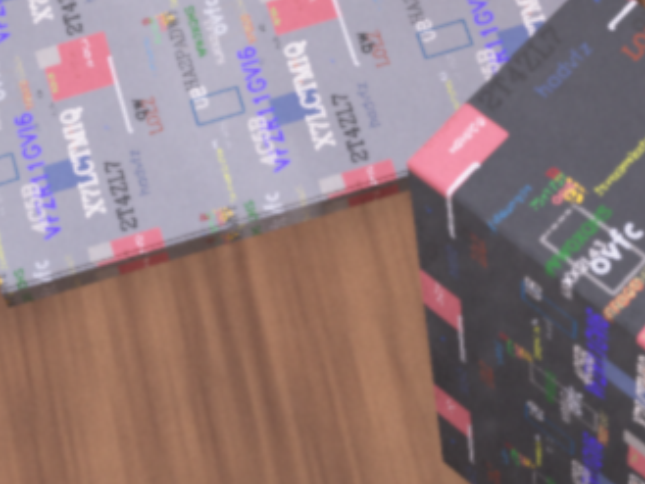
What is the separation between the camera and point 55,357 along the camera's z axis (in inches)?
25.32

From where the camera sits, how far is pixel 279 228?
654mm

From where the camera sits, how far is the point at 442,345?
0.545 m

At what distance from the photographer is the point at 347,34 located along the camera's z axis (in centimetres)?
66.7

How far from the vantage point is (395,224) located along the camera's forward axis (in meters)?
0.652

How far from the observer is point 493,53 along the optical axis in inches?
25.99
